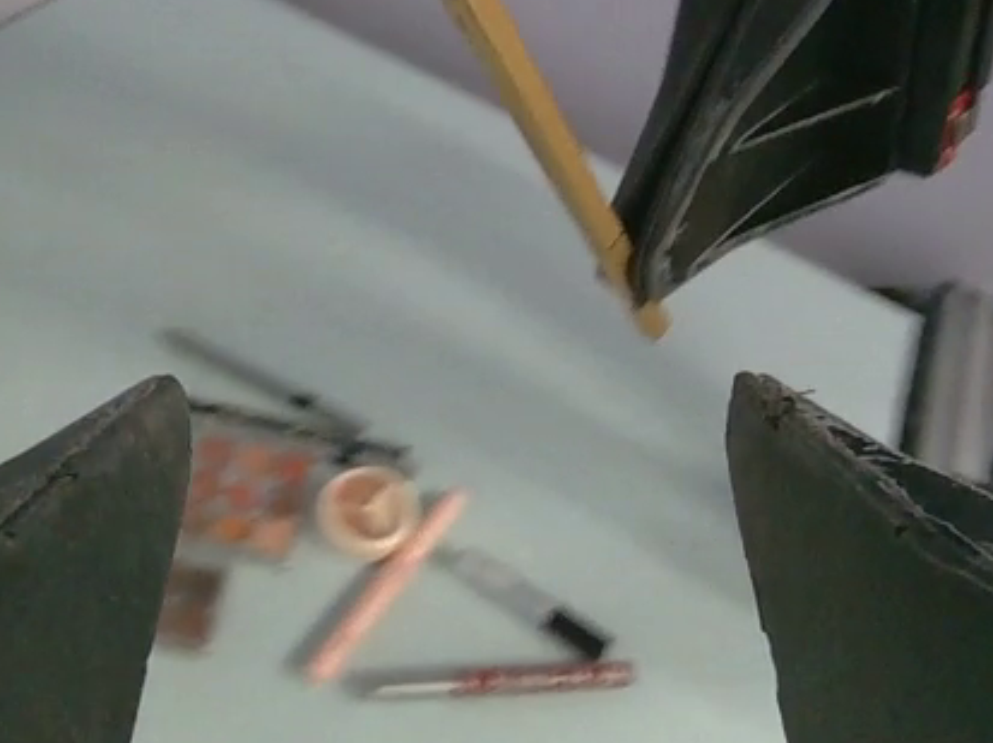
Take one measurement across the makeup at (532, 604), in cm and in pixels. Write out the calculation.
Physical size ≈ 9.9 cm
Edges: (445, 547), (605, 653)
Size in pixels = √((605 − 445)² + (653 − 547)²) = 192 px
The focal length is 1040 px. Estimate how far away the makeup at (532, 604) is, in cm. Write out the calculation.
Distance from the camera = focal length × physical size / size in pixels = 1040 × 9.9 / 192 = 53.6 cm
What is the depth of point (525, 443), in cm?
61.3
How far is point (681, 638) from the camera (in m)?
0.550
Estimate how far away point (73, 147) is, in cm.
69.3
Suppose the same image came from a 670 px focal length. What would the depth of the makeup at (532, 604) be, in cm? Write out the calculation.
Distance from the camera = focal length × physical size / size in pixels = 670 × 9.9 / 192 = 34.5 cm
